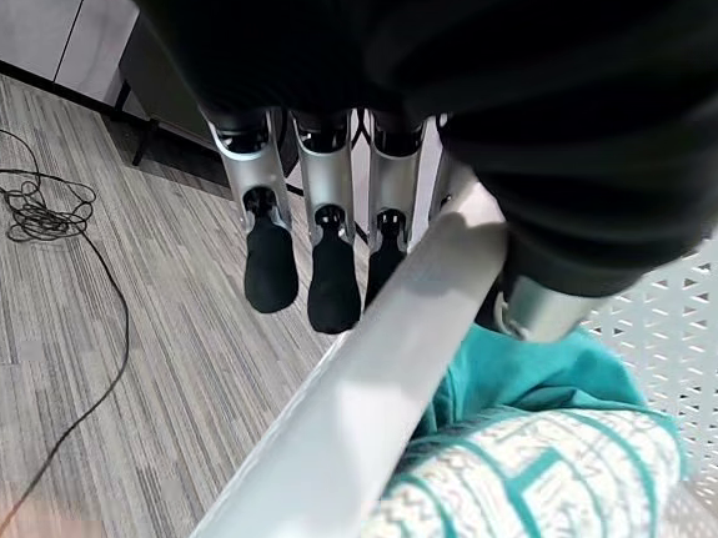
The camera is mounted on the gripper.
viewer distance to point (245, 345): 114.0 centimeters
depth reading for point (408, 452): 11.1 centimeters
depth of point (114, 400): 82.6 centimeters
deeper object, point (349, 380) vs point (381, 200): Point (381, 200)
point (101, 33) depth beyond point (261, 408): 60.8 centimeters
